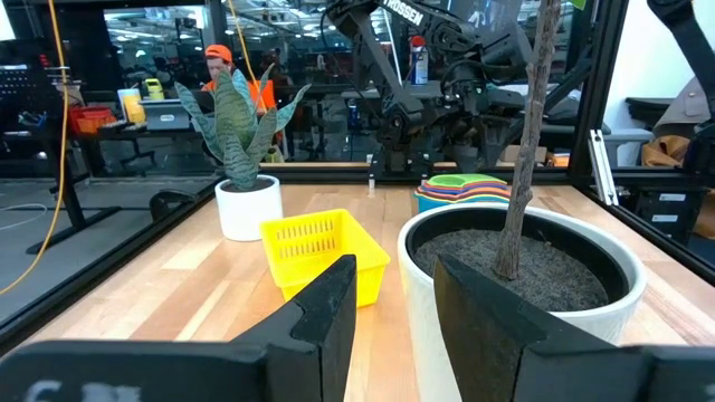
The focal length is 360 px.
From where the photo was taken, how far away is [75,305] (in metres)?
0.399

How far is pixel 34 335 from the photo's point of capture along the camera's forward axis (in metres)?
0.353

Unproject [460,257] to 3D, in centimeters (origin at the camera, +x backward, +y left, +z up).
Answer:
(-24.2, -6.7, -3.5)

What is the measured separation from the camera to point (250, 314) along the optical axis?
1.242 ft

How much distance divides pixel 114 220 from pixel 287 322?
3.326m

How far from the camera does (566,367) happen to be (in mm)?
47

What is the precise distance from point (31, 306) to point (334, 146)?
3167 millimetres

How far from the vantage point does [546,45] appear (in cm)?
17.1

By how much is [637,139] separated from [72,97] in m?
2.744

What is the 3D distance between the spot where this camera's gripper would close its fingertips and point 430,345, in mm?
113

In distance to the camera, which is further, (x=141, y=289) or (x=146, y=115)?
(x=146, y=115)

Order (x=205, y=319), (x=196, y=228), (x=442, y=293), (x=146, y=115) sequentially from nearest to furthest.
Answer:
(x=442, y=293) → (x=205, y=319) → (x=196, y=228) → (x=146, y=115)

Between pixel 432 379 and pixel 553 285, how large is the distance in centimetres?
9.0

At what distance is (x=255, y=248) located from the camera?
0.516m

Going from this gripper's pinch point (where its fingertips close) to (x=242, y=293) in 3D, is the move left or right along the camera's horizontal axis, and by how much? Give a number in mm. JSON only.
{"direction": "left", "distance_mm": 145}

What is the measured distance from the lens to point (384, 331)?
349 millimetres

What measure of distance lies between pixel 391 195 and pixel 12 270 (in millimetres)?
2595

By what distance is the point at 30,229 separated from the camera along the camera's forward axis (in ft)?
8.804

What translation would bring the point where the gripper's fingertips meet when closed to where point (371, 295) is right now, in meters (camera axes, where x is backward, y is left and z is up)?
(-0.265, -0.001, -0.075)

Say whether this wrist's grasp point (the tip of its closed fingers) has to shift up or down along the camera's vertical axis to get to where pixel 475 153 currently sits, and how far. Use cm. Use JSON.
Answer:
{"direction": "up", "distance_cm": 10.9}

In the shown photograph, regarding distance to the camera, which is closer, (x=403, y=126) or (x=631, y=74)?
(x=403, y=126)

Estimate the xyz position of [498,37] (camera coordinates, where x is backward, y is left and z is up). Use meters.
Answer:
(-0.572, -0.220, 0.267)

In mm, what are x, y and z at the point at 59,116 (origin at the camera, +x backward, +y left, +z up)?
(-2110, 1776, 520)

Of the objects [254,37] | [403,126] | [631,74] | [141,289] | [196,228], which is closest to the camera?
[141,289]

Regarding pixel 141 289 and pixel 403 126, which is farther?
pixel 403 126

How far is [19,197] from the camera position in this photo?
3.362 meters

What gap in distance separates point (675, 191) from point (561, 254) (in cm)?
67.7
